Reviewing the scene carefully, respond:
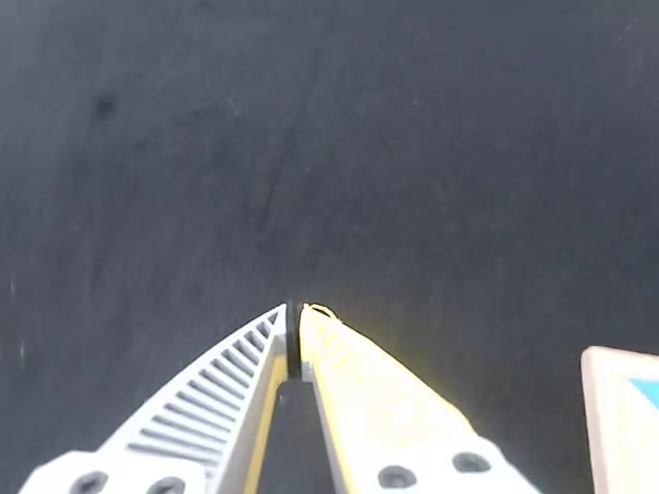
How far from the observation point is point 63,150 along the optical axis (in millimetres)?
219

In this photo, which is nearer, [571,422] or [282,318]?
[282,318]

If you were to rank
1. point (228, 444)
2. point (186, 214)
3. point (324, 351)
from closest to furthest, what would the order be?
point (228, 444)
point (324, 351)
point (186, 214)

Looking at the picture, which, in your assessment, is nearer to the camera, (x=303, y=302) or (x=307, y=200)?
(x=303, y=302)

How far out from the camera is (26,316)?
179 mm

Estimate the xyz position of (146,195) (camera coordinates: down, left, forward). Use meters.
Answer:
(-0.020, 0.076, 0.208)

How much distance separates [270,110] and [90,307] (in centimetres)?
12.3

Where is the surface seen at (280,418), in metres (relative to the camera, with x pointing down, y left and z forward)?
(0.062, 0.013, 0.164)

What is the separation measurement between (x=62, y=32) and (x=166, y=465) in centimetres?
26.9

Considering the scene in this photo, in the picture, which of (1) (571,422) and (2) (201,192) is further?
(2) (201,192)

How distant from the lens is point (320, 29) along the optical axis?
26.6 cm

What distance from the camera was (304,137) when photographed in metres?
0.227

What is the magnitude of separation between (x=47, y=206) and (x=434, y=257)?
16.8cm

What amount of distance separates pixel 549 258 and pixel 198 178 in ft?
0.516

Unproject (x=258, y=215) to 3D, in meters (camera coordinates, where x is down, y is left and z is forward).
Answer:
(-0.011, 0.026, 0.204)

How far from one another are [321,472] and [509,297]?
99mm

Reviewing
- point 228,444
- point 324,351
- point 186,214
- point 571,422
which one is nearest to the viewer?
point 228,444

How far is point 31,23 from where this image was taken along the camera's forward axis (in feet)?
0.868

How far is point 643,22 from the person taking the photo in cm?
28.1

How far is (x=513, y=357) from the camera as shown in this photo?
0.585 feet

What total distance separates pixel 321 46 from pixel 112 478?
239 millimetres

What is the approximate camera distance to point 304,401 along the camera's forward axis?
16.7 centimetres

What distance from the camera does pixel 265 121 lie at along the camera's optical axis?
0.758 feet
